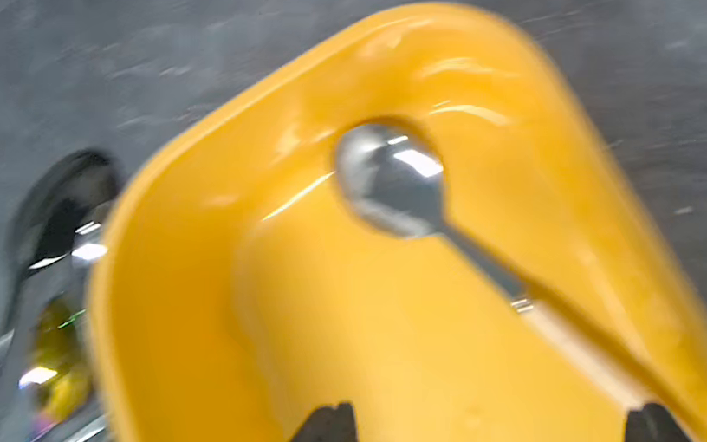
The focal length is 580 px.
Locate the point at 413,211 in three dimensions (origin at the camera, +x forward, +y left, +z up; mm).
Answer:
(236, -25, 4)

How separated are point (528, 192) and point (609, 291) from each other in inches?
1.81

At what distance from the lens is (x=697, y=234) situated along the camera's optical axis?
20.3 cm

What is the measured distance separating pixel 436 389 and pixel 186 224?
109mm

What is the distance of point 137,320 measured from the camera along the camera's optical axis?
0.224 meters

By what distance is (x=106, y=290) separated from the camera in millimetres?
214

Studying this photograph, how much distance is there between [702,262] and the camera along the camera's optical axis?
0.201 meters

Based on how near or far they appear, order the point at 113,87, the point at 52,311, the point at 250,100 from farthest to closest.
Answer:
the point at 113,87 > the point at 52,311 > the point at 250,100

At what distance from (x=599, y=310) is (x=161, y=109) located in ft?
0.704

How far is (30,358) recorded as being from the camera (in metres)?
0.286

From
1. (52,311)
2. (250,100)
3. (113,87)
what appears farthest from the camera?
(113,87)

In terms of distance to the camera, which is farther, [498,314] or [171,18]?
[171,18]

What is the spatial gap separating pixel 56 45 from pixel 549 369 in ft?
0.910

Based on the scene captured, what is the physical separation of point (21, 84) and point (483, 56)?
24.3cm

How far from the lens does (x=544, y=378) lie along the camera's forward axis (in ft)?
0.715

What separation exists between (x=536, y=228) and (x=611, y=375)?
2.18 inches

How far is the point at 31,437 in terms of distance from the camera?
11.82 inches

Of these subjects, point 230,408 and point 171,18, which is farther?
point 171,18

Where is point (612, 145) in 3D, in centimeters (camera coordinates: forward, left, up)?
(21.8, -10.4, 2.7)

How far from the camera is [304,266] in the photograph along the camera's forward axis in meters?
0.255

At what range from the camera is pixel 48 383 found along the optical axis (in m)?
0.283

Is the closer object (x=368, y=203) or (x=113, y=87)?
(x=368, y=203)

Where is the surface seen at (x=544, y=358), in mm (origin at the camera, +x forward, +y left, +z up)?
(218, -72, -47)
